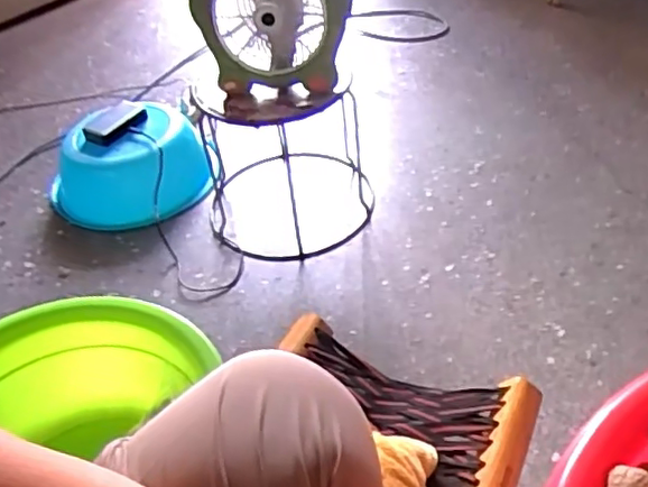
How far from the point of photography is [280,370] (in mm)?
473

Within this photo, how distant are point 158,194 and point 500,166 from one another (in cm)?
68.9

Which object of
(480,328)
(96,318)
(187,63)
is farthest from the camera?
(187,63)

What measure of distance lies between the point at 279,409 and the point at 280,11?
767 millimetres

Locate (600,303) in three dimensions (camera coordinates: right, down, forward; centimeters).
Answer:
(45.0, 9.8, 109.6)

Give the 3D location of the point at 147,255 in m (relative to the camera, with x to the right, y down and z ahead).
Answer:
(-0.344, 0.023, 1.313)

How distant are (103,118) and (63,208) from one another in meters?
0.212

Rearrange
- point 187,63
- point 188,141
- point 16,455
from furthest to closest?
point 187,63 > point 188,141 > point 16,455

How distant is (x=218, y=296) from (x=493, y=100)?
787 millimetres

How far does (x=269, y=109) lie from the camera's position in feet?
3.634

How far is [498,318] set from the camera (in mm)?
1087

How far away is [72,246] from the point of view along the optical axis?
4.499 feet

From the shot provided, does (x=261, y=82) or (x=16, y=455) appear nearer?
(x=16, y=455)

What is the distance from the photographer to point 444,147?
1.422 metres

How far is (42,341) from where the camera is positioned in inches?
38.33

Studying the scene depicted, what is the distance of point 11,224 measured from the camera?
1431 mm

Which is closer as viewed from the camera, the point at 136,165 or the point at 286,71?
the point at 286,71

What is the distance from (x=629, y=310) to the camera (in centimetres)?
109.2

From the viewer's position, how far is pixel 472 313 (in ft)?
3.601

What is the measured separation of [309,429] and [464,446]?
22.8cm

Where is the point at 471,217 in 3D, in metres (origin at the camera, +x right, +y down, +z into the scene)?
(0.279, -0.050, 1.273)

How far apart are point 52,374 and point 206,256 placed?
382 mm

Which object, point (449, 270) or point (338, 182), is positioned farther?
point (338, 182)
